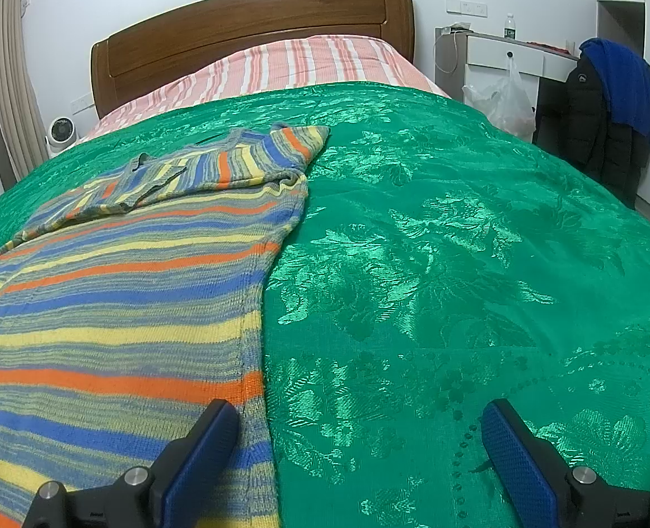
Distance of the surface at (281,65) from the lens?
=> Roughly 1.274 m
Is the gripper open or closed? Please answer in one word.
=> Open
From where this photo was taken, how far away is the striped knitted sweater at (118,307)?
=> Roughly 0.150 m
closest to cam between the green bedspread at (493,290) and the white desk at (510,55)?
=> The green bedspread
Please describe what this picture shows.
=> A striped knitted garment lies on a bed with a shiny green floral cover, with two gripper fingers in the foreground and a wooden headboard, furniture and a dark jacket in the background.
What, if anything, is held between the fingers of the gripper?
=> Nothing is held.
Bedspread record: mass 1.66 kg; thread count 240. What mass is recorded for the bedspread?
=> The recorded mass of the bedspread is 1.66 kg.
